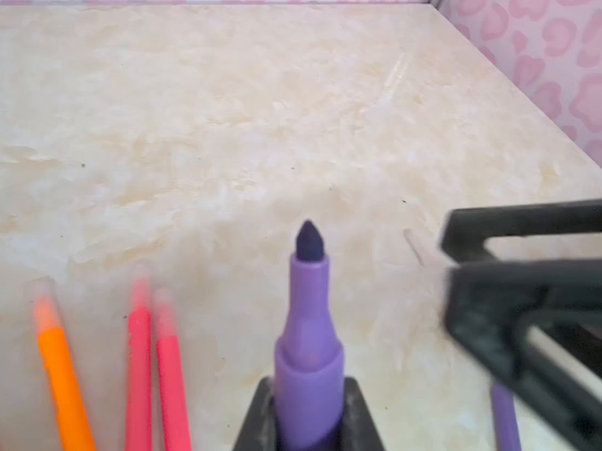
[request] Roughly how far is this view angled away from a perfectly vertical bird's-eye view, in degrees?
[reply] Roughly 36°
